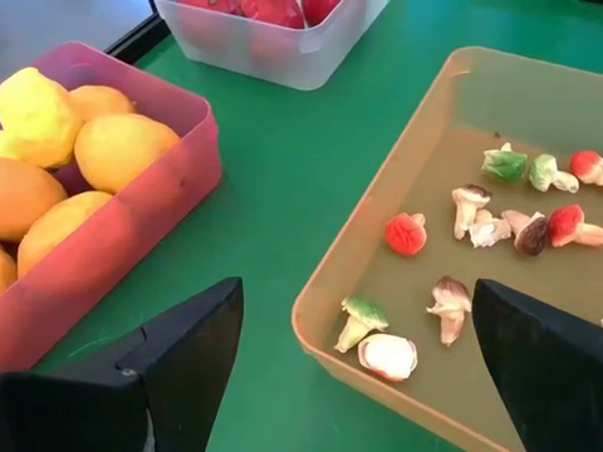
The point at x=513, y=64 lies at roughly 28.7 centimeters from the camera.
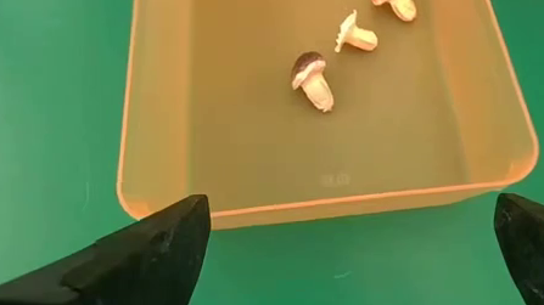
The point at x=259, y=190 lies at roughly 23.8 centimeters from the camera.
